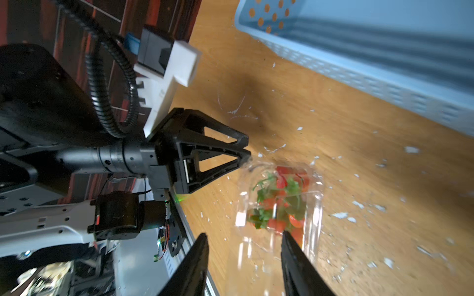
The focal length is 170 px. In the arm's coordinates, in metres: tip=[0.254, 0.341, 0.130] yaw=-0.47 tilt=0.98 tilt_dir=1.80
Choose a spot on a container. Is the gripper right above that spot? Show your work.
Container: pixel (280, 196)
Where the gripper would land: (317, 216)
Offset right in the picture ≈ -0.031 m
Offset up in the picture ≈ 0.019 m
Picture right, in the arm's axes = (cos(yaw), sin(yaw)) = (cos(-0.47), sin(-0.47)) = (0.892, -0.453)
Picture up, in the arm's axes = (-sin(yaw), cos(yaw)) = (0.453, 0.892)
Move = offset right × picture right + offset up × picture up = -0.031 × (0.892, -0.453) + 0.019 × (0.453, 0.892) = (-0.019, 0.031) m
Target = tip + move = (0.254, 0.341) + (-0.019, 0.031) = (0.235, 0.372) m
Distance to move = √((-0.019)² + 0.031²) = 0.036 m
Lined up (within 0.02 m)? 0.036 ≥ 0.02, so no
